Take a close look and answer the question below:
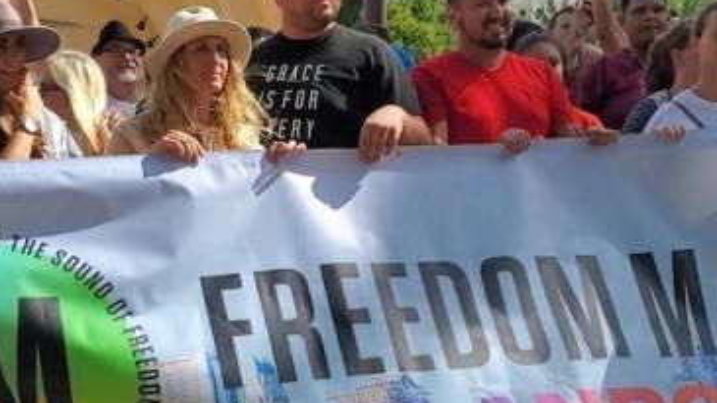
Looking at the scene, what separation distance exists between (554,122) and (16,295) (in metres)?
1.99

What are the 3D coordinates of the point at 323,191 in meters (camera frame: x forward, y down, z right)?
(3.12, -0.03, -0.10)

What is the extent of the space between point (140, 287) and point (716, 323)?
1.64 metres

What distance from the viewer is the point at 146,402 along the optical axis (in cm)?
279

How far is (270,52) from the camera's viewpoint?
360 cm

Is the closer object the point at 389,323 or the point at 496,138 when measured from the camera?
the point at 389,323

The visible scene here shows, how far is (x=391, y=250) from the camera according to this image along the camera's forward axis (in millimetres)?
3102

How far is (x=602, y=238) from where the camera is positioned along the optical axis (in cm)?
326

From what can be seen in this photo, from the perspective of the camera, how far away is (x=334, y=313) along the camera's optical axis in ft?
9.85

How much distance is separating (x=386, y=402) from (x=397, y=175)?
0.64 meters

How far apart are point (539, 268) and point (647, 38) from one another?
106 inches

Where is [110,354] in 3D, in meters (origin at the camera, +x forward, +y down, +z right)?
(2.81, 0.38, -0.62)

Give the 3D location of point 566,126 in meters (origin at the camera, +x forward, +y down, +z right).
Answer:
(3.93, -0.26, 0.72)

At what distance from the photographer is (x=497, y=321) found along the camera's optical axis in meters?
3.11

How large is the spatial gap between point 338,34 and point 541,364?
1.23m

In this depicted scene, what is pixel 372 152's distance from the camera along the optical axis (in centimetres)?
315

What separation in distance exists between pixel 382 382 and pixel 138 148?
0.96m

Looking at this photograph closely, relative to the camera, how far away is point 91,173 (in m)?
2.94

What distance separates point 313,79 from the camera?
3508mm

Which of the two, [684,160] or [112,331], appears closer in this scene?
[112,331]

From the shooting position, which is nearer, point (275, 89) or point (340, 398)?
point (340, 398)
